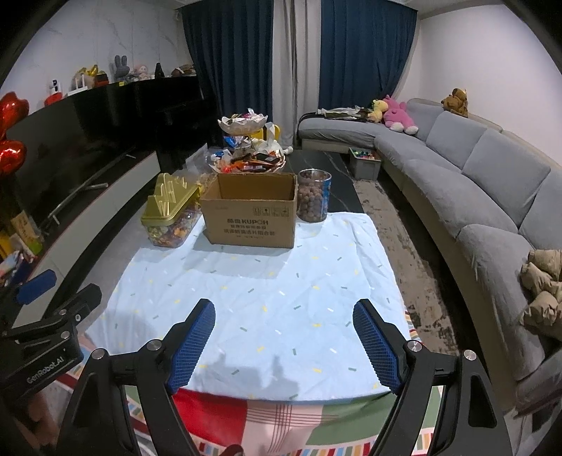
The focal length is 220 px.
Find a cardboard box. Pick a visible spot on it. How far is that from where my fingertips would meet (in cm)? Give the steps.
Where the fingertips would meet: at (286, 301), depth ≈ 12.9 cm
Cardboard box: at (251, 214), depth ≈ 50.5 cm
Forward = object depth - fingertip depth = 50.5 - 12.9 = 37.6 cm
Right of the fingertips ≈ -7.8 cm
Down from the fingertips ≈ -10.0 cm
Straight-line distance = sqrt(forward^2 + right^2 + down^2) = sqrt(37.6^2 + (-7.8)^2 + (-10.0)^2) = 39.7 cm
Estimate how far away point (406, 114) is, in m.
1.871
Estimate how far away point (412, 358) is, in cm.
6.8
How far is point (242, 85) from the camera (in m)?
2.164
